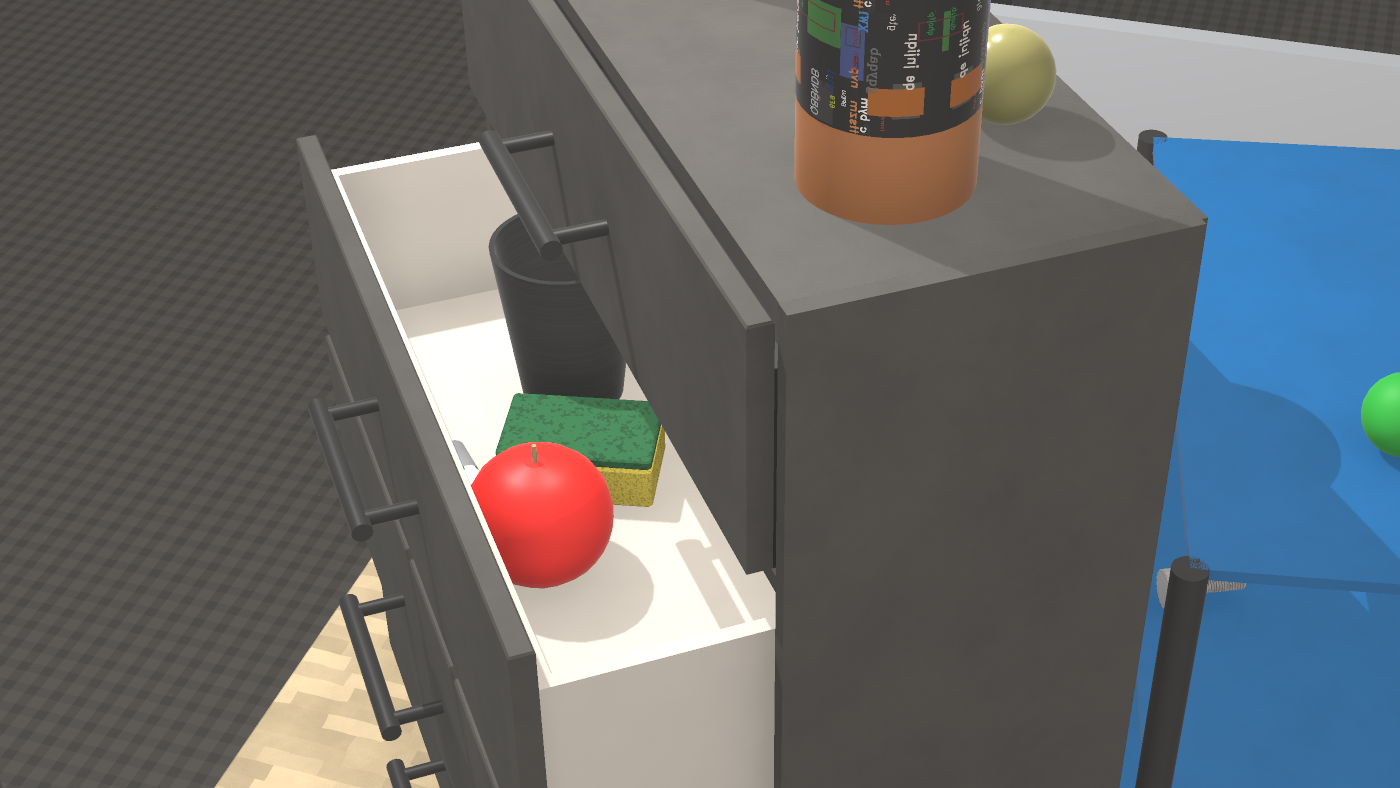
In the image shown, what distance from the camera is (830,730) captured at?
3.027 ft

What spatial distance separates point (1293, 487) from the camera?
1.014 metres

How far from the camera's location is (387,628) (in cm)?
147.5

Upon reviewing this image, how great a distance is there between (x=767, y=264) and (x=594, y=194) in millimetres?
193

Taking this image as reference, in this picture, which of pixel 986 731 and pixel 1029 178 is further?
pixel 986 731

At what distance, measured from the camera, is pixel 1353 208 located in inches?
48.05

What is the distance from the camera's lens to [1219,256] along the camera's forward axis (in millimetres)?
1181

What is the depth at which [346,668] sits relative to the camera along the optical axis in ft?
4.735

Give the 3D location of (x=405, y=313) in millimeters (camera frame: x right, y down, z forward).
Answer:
(-182, -50, 1274)

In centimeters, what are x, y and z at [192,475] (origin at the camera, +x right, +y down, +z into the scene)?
(-64.5, 10.4, 261.6)

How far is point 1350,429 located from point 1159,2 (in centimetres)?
273.3

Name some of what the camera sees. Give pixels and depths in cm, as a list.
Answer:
- ball (1016, 74): 86.3 cm

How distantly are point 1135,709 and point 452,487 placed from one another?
63.2cm

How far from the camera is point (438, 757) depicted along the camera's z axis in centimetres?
130.2

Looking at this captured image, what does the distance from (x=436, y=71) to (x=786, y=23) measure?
8.461 feet

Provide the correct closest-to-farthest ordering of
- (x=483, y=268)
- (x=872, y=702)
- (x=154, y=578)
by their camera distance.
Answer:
(x=872, y=702) < (x=483, y=268) < (x=154, y=578)

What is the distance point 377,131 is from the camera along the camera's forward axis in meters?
3.317

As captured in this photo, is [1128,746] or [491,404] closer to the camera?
[491,404]
